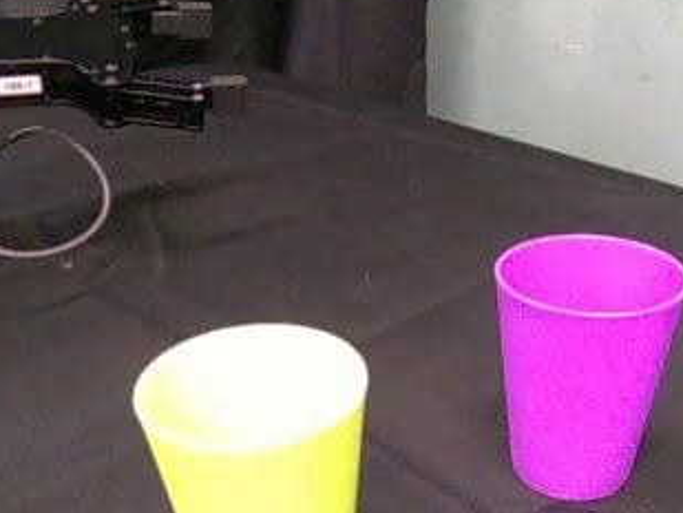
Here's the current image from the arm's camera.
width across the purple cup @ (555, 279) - 2.1 inches
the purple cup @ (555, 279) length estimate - 3.8 inches
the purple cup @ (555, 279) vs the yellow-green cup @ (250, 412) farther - The purple cup
